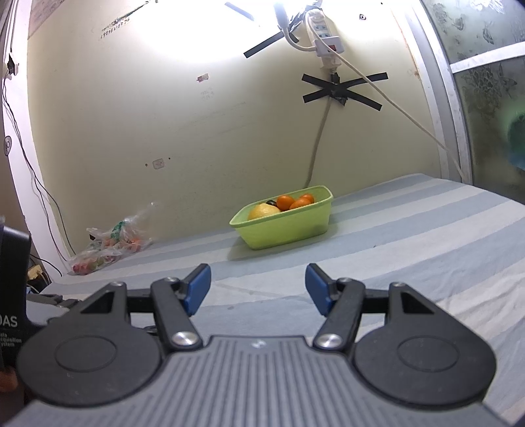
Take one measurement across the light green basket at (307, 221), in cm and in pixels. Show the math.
Physical size ≈ 15.4 cm
Edge pixels: (237, 230), (331, 207)
Apparent size = √((331 − 237)² + (230 − 207)²) = 97 px
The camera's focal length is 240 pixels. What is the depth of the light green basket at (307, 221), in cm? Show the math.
Depth = focal length × physical size ÷ apparent size = 240 × 15.4 ÷ 97 = 38.1 cm
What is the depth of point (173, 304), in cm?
7.4
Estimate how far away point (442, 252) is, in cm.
21.0
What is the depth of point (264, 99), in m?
0.561
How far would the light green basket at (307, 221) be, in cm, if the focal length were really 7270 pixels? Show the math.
Depth = focal length × physical size ÷ apparent size = 7270 × 15.4 ÷ 97 = 1154.2 cm
